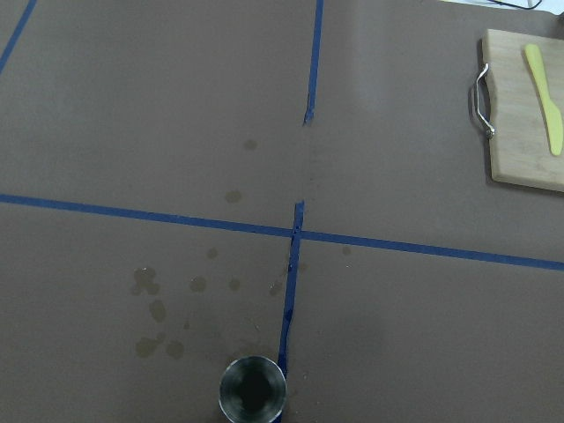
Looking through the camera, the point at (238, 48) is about 55.5 centimeters away.
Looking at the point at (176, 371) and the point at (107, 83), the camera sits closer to the point at (176, 371).
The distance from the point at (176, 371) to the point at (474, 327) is 30.8 centimeters.
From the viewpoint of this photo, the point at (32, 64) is 52.7 centimeters away.
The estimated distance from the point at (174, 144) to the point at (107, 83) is 12.7 centimeters.
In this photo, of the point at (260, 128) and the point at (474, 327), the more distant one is the point at (260, 128).
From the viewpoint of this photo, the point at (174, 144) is 49.3 centimeters away.
